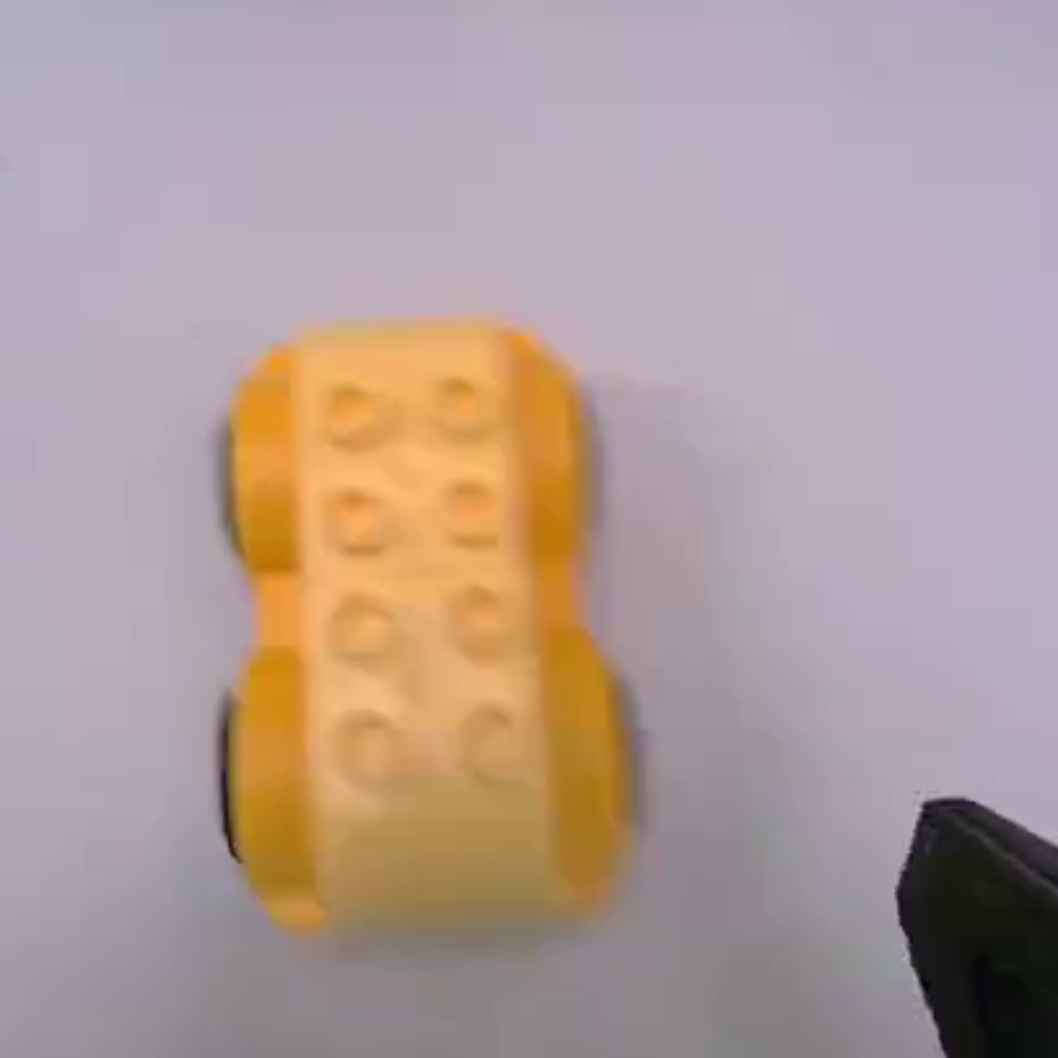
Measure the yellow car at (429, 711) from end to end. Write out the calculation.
Real size ≈ 8.8 cm
Endpoints: (429, 322), (429, 932)
Size in pixels = 932 − 322 = 610 px
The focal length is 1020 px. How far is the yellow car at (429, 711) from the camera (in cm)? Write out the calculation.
Distance = focal length × real size ÷ size in pixels = 1020 × 8.8 ÷ 610 = 14.7 cm
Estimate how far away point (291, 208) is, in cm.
20.8
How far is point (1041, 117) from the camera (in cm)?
21.2
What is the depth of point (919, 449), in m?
0.187
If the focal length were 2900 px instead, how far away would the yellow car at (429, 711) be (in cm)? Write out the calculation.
Distance = focal length × real size ÷ size in pixels = 2900 × 8.8 ÷ 610 = 41.8 cm
